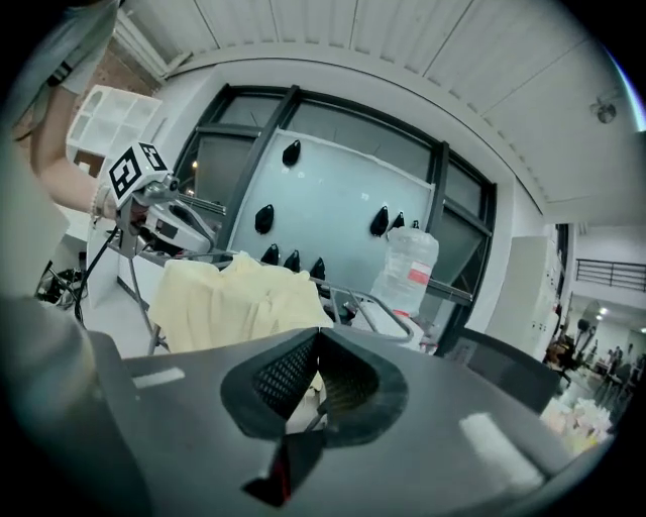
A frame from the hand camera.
Operator: Give the depth of the point at x=435, y=174 relative to the camera. [meters]
Robot: 1.21 m.
Operator: Work out how far the point at x=342, y=242 is from the point at x=370, y=172. [meters]
Robot: 0.69 m.
Operator: what depth is the point at x=345, y=175 at
[meters]
Robot: 1.23 m.
Operator: Is the point at x=418, y=327 located more distant from the camera compared to the point at x=342, y=242? (Y/N)
Robot: N.
Operator: Measure the point at x=437, y=286 to the point at x=275, y=216, straight line. [meters]
Robot: 1.61 m.
